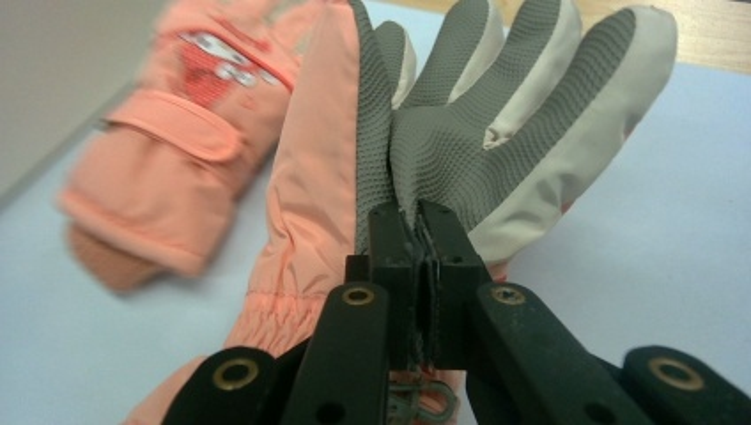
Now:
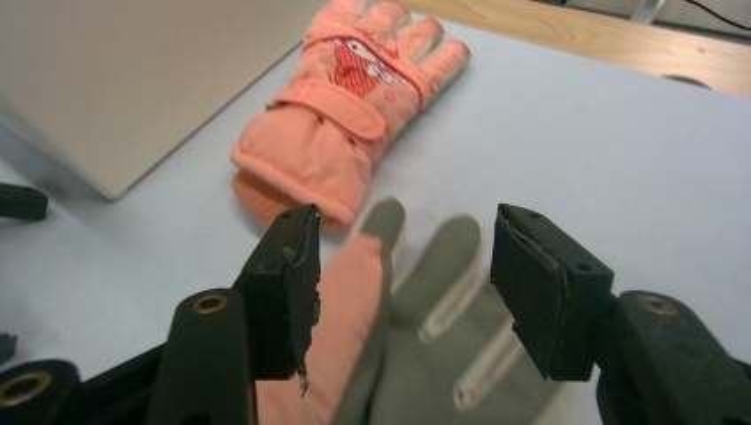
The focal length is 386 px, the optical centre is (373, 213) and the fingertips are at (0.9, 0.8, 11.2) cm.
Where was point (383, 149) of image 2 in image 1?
[250, 168]
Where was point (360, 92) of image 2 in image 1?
[209, 101]
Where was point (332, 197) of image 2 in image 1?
[167, 241]
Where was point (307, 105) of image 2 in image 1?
[134, 125]
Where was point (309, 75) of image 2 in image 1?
[144, 84]
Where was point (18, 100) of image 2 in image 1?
out of view
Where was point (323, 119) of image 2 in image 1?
[157, 141]
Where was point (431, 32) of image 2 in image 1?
[318, 13]
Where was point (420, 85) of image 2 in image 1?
[293, 83]
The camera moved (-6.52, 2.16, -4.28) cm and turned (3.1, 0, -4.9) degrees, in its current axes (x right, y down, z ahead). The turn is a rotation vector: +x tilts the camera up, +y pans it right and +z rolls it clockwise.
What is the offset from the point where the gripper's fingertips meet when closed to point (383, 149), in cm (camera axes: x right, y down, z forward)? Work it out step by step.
Same point in image 1: (250, 168)
Lens distortion: small
Without the rotation = (250, 168) rotated by (-3.1, 0, 4.9) degrees = (254, 179)
Parallax in x = 254 - 383 = -129 px
Pixels from centre = 254 - 373 = -119 px
Depth = (focal length * move right - pixels from centre * move ahead) / parallax = (386 * (-6.52) - (-119) * (-4.28)) / (-129) = (-2516.72 - 509.32) / (-129) = -3026.04 / (-129) = 23.5 cm
Right of the camera = (x - centre x) * depth / focal length = (383 - 373) * 23.5 / 386 = 0.6 cm
Down from the camera = (y - centre y) * depth / focal length = (149 - 213) * 23.5 / 386 = -3.9 cm
From the fingertips = (right, down, depth) - fingertips = (0.6, -3.9, 23.5) - (0.9, 0.8, 11.2) = (-0.3, -4.7, 12.3) cm
Between the fingers? no
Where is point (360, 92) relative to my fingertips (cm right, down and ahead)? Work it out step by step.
Same point in image 1: (209, 101)
Lens distortion: small
Without the rotation = (209, 101) rotated by (-3.1, 0, 4.9) degrees = (221, 110)
Parallax in x = 221 - 360 = -139 px
Pixels from centre = 221 - 373 = -152 px
Depth = (focal length * move right - pixels from centre * move ahead) / parallax = (386 * (-6.52) - (-152) * (-4.28)) / (-139) = (-2516.72 - 650.56) / (-139) = -3167.28 / (-139) = 22.8 cm
Right of the camera = (x - centre x) * depth / focal length = (360 - 373) * 22.8 / 386 = -0.8 cm
Down from the camera = (y - centre y) * depth / focal length = (92 - 213) * 22.8 / 386 = -7.1 cm
From the fingertips = (right, down, depth) - fingertips = (-0.8, -7.1, 22.8) - (0.9, 0.8, 11.2) = (-1.7, -7.9, 11.6) cm
Between the fingers? no
